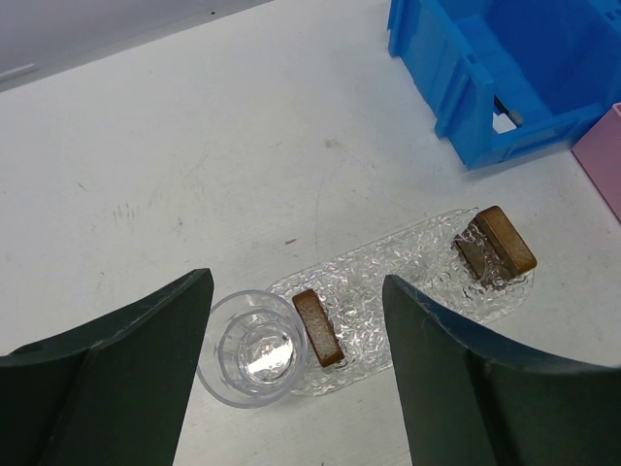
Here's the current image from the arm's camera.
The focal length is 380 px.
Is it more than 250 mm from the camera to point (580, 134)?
Yes.
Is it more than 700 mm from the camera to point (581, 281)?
No.
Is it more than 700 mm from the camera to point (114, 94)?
No.
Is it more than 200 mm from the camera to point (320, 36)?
Yes.
